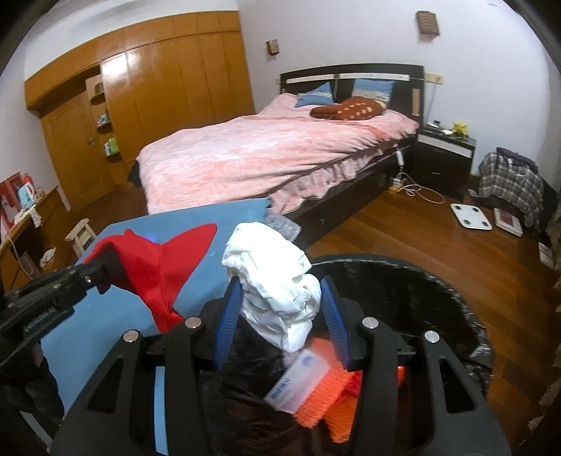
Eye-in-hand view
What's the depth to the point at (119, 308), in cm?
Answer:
Approx. 29.8 cm.
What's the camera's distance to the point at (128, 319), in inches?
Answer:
Approx. 11.0 in.
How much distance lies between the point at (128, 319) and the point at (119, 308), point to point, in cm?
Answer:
Approx. 4.3 cm.
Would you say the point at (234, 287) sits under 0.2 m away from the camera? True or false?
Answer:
True.
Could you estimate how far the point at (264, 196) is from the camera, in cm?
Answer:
Approx. 81.3 cm.
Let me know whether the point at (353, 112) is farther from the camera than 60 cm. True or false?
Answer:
True.
